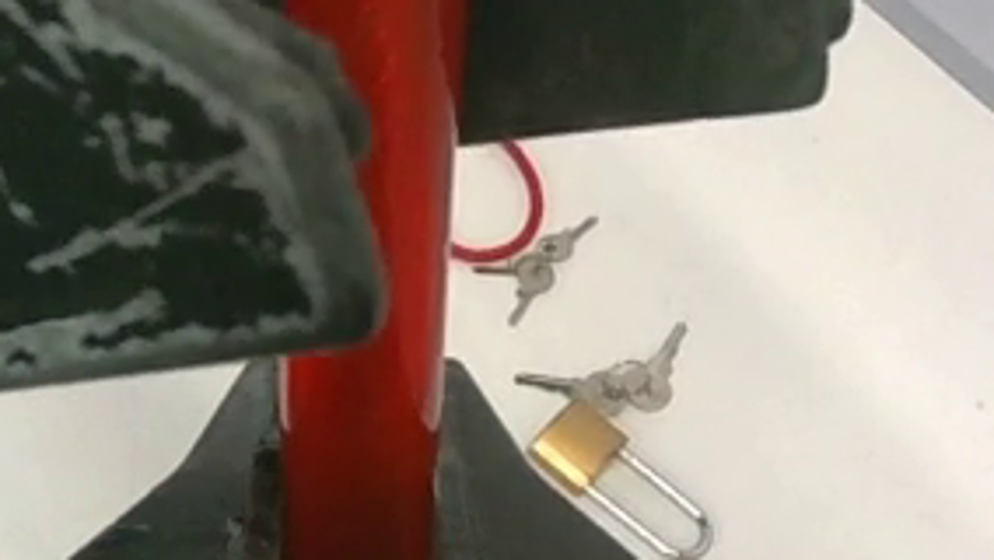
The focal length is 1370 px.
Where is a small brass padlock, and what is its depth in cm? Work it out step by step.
Position in the image: (586, 442)
Endpoints: (552, 420), (690, 559)
Size in pixels = √((690 − 552)² + (559 − 420)²) = 196 px
Physical size ≈ 7.1 cm
Distance = focal length × physical size / size in pixels = 1370 × 7.1 / 196 = 49.6 cm
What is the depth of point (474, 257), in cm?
57.5
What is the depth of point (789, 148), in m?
0.615
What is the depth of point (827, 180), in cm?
60.4
